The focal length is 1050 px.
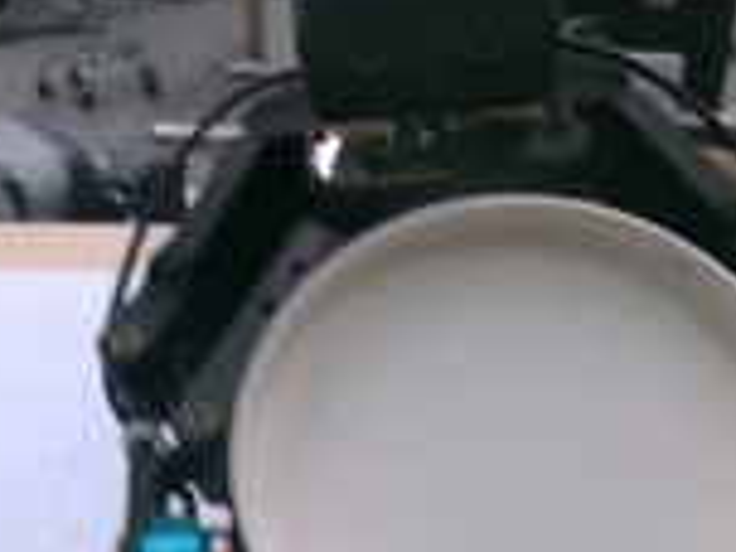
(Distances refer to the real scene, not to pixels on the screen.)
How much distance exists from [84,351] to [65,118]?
8.716 ft

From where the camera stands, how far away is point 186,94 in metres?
3.256

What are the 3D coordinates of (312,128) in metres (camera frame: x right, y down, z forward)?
(-0.010, -0.026, 0.187)

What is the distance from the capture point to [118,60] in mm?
3595

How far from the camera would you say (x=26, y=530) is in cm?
36.7

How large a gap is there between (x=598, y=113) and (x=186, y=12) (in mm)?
4396

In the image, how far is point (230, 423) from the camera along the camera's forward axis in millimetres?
161

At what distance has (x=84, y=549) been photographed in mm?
358

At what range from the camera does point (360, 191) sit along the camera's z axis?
0.181 metres

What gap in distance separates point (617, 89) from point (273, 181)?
0.209 ft

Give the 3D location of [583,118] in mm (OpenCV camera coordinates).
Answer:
(38, -27, 191)

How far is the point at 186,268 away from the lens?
172 mm

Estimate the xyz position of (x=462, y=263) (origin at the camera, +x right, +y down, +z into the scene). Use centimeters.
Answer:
(1.0, -0.1, 11.8)

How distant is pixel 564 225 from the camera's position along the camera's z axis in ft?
0.389

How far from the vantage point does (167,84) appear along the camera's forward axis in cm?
333.1
